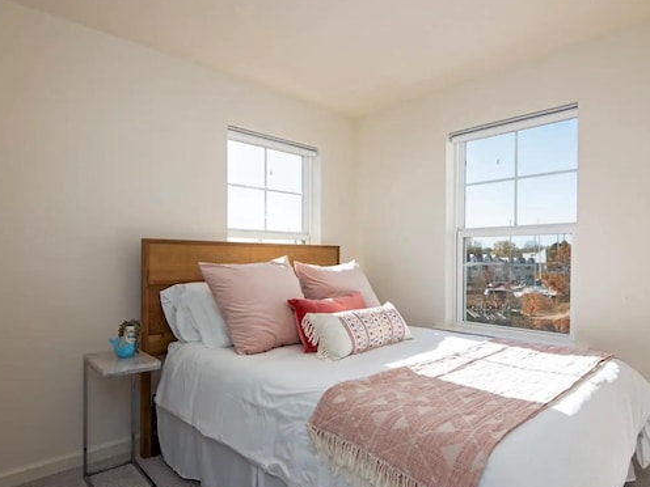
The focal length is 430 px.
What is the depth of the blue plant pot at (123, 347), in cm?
219.5
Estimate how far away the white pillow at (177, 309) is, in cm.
238.7
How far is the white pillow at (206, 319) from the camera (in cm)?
231.2
